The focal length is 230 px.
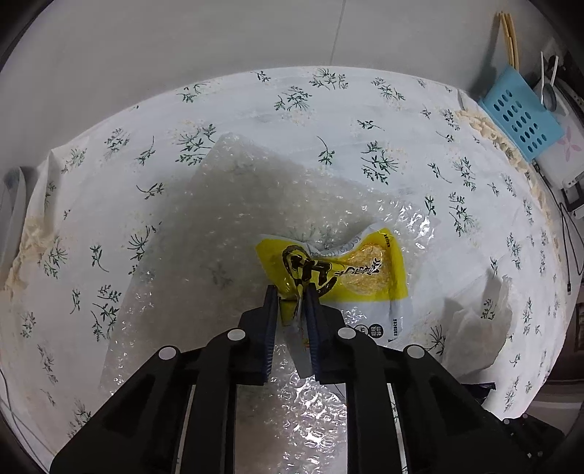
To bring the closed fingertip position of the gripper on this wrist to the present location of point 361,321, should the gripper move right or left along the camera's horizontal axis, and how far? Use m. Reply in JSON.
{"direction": "right", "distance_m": 0.043}

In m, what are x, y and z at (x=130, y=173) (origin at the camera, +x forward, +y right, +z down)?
(0.156, -0.141, -0.059)

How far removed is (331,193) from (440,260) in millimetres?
105

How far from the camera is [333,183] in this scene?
16.4cm

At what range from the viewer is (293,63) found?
0.205 meters

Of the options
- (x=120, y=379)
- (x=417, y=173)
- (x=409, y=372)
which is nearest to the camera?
(x=409, y=372)

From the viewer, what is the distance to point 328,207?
0.158m

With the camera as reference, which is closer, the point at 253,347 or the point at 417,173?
the point at 253,347

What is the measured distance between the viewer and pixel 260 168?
163 millimetres

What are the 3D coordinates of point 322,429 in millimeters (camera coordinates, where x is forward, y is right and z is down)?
(110, 22, 128)

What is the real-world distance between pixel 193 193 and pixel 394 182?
0.161 metres

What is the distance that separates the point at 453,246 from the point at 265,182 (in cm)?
16.7

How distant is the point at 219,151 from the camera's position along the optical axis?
0.166 meters

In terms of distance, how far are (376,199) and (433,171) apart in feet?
0.273

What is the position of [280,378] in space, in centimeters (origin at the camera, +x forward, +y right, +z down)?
(12.1, -0.6, 8.6)

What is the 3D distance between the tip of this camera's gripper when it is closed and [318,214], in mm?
61

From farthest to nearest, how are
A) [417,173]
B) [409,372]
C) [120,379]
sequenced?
[417,173]
[120,379]
[409,372]

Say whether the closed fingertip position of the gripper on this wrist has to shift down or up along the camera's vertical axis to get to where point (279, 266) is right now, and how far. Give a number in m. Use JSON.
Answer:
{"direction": "up", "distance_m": 0.021}

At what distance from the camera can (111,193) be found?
5.87 inches

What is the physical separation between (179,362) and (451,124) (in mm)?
357

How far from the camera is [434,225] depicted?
0.532 ft

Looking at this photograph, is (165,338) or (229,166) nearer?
(165,338)

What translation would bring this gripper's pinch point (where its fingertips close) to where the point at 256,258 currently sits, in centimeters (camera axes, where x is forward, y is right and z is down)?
(1.3, -2.1, -2.3)

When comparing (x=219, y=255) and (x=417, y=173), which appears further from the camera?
(x=417, y=173)

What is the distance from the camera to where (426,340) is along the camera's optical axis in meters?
0.133

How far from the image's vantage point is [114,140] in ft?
0.545
